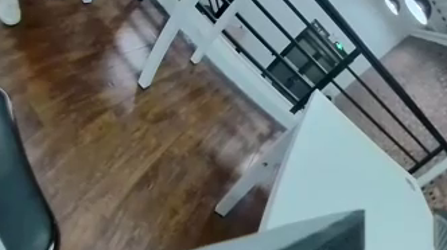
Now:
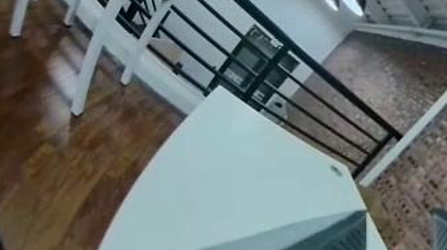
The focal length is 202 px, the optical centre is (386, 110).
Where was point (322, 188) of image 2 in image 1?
[405, 201]
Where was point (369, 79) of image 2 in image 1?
[423, 87]
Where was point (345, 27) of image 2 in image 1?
[402, 31]
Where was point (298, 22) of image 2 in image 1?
[357, 21]
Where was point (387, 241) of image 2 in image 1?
out of view
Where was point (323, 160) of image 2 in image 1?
[401, 171]
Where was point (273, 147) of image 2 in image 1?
[367, 156]
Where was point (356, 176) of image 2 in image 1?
hidden
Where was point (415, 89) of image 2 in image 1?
out of view
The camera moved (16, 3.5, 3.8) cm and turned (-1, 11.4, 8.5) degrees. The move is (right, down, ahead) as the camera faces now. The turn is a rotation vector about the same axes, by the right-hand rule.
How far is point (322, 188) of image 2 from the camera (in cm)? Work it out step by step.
Same point in image 1: (405, 201)
Lens distortion: too large to triangulate
Estimated depth ≈ 52.9 cm
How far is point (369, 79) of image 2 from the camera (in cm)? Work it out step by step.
Same point in image 1: (423, 87)
Lens distortion: small
With the camera's turn undone = (423, 87) rotated by (1, -11.4, -8.5) degrees = (379, 82)
Disparity in x = 379 - 369 = 10 px
Pixels from centre = 379 - 386 = -7 px
Depth = (focal length · move right - pixels from centre · move ahead) / disparity = (202 · 16 - (-7) · 3.8) / 10 = (3232 - (-26.6)) / 10 = 3258.6 / 10 = 325.9 cm
